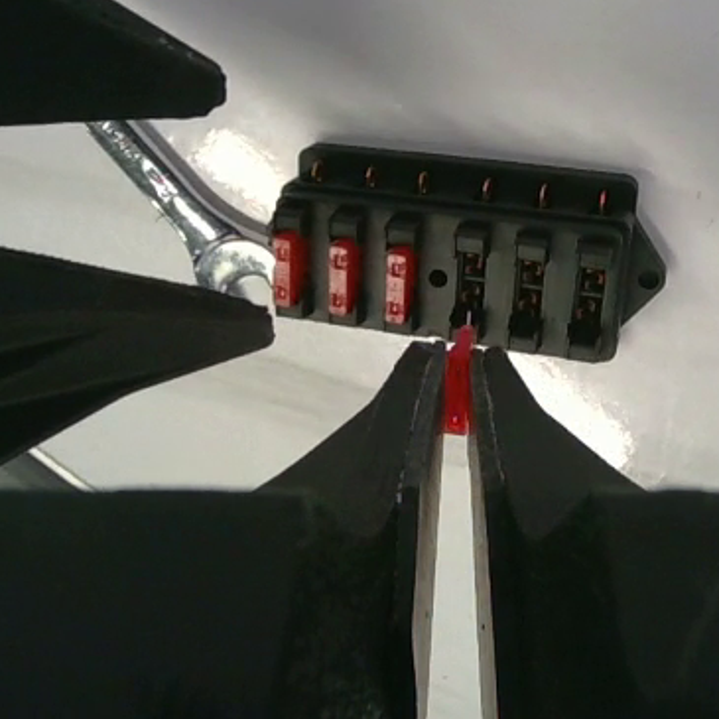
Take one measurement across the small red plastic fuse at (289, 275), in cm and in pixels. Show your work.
Actual span ≈ 2.0 cm
Edge pixels: (289, 231), (289, 306)
Span in pixels = 306 - 231 = 75 px
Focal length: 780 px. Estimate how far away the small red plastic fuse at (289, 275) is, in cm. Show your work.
Depth = focal length × actual span / span in pixels = 780 × 2.0 / 75 = 20.8 cm
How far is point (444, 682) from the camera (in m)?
0.28
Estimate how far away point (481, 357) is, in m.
0.13
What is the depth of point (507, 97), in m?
0.21
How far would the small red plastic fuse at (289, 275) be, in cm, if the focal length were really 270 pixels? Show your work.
Depth = focal length × actual span / span in pixels = 270 × 2.0 / 75 = 7.2 cm
